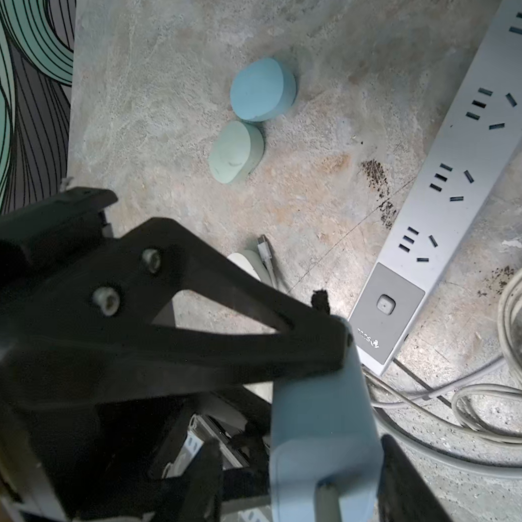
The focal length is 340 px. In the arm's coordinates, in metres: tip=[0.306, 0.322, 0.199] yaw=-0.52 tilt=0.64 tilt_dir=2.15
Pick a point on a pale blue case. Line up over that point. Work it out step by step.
Pale blue case: at (320, 430)
Where the gripper would land: (292, 455)
Gap right in the picture ≈ 0.011 m
Gap up in the picture ≈ 0.015 m
Picture right, in the arm's axes = (cos(yaw), sin(yaw)) = (cos(-0.52), sin(-0.52)) = (0.868, -0.497)
Picture up, in the arm's axes = (-sin(yaw), cos(yaw)) = (0.497, 0.868)
Move = gap right · picture right + gap up · picture up = 0.011 · (0.868, -0.497) + 0.015 · (0.497, 0.868) = (0.017, 0.008) m
New position = tip + move = (0.306, 0.322) + (0.017, 0.008) = (0.323, 0.330) m
Length of the move = √(0.017² + 0.008²) = 0.019 m
Lined up before the move (within 0.02 m)? 0.019 < 0.02, so yes
